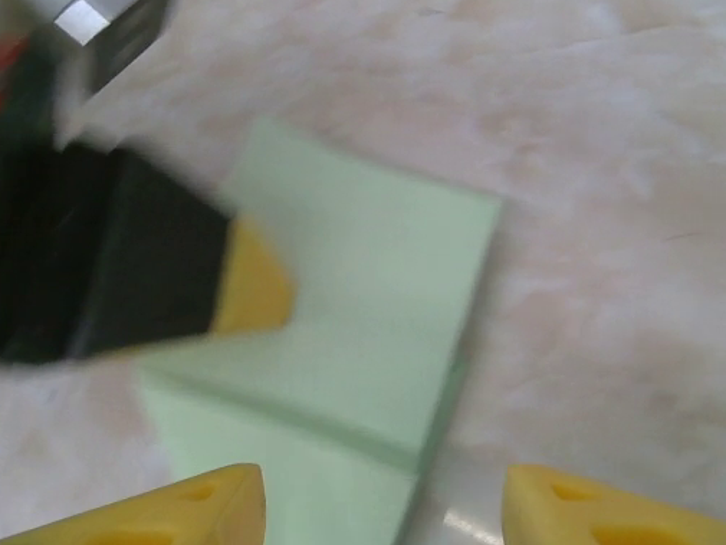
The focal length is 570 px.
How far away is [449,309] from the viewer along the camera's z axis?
0.21m

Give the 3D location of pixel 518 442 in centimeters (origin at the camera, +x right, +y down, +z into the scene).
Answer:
(5.2, 5.7, 18.6)

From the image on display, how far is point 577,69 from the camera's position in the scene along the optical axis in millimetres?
257

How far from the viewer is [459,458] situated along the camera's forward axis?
190 mm

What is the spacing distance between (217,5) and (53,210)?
11.48 inches

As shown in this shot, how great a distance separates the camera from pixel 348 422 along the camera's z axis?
19.7 cm

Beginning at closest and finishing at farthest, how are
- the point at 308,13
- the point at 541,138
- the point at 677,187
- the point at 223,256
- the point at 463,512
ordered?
the point at 223,256
the point at 463,512
the point at 677,187
the point at 541,138
the point at 308,13

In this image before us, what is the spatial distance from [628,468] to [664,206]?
3.96 inches

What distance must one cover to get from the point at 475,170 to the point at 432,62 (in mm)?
76

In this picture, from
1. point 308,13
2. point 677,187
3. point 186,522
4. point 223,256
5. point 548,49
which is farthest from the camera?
point 308,13

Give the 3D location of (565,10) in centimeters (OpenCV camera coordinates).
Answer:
(10.1, -13.0, 27.7)

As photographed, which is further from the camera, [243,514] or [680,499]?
[680,499]

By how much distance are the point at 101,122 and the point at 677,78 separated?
31.1 cm

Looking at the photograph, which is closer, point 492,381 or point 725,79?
point 492,381

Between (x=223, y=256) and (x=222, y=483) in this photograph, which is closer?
(x=222, y=483)

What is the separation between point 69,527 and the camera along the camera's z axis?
0.07m

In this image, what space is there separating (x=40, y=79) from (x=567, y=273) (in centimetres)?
17.5

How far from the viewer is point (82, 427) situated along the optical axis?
241mm

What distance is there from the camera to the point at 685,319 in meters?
0.19

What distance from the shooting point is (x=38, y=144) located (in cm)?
11.4

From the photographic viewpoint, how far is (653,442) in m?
0.17

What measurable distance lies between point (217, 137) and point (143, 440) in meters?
0.16

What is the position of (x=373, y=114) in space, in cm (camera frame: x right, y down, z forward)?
(0.5, -7.8, 28.0)
